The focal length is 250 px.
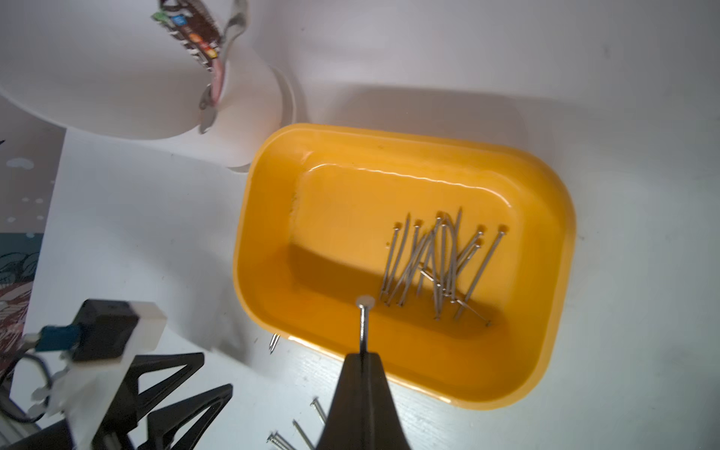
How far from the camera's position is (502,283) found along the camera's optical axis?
218mm

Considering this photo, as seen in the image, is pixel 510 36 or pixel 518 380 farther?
pixel 510 36

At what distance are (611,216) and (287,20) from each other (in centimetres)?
36.3

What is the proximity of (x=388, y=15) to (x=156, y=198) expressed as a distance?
353 millimetres

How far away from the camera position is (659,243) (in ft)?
0.634

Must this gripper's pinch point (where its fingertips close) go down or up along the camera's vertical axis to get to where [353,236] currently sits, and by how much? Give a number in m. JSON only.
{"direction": "up", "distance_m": 0.037}

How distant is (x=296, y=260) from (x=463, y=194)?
180mm

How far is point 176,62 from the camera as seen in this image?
8.73 inches

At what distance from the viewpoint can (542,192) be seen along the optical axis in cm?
18.2

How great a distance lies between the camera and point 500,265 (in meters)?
0.219

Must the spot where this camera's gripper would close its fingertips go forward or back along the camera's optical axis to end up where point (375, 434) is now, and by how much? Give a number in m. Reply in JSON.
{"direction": "back", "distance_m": 0.035}

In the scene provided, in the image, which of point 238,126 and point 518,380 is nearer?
point 518,380

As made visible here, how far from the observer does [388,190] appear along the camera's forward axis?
0.248 meters

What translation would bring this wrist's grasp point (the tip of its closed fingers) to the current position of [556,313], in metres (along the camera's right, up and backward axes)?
(0.121, -0.002, -0.061)

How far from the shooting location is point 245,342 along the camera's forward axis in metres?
0.291

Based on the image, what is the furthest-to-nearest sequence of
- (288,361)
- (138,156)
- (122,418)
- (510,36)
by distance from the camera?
(138,156) > (288,361) > (510,36) > (122,418)

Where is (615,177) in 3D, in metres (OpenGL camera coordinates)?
(0.205, 0.033, -0.202)

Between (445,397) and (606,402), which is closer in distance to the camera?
(445,397)

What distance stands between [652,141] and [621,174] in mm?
31

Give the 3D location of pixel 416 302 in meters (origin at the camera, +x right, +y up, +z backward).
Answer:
(0.053, -0.070, -0.238)

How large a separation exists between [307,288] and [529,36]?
30.2 centimetres

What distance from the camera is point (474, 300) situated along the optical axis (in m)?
0.224

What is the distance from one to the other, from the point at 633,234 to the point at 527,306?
100 mm

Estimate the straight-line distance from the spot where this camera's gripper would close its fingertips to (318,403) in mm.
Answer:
215

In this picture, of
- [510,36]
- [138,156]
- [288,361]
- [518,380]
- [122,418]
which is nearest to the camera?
[518,380]

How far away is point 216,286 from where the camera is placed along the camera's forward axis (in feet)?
0.998

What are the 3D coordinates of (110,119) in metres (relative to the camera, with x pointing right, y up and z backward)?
(-0.181, 0.070, -0.183)
